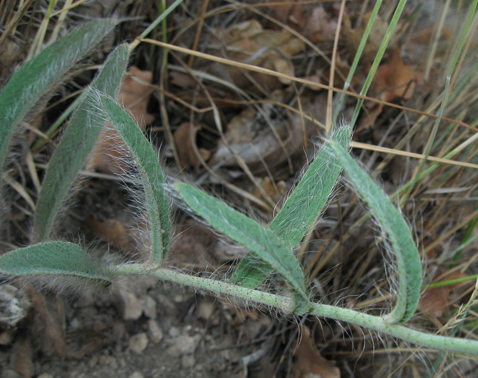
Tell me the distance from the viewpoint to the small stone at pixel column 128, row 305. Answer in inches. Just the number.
4.5
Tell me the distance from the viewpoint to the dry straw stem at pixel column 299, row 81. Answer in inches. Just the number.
4.4
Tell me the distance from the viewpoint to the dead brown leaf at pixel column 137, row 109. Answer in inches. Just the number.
5.2
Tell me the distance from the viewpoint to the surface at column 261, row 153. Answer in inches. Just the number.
5.1
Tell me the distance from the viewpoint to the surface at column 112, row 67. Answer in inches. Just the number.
3.9
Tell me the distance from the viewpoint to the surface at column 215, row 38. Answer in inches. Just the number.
5.5
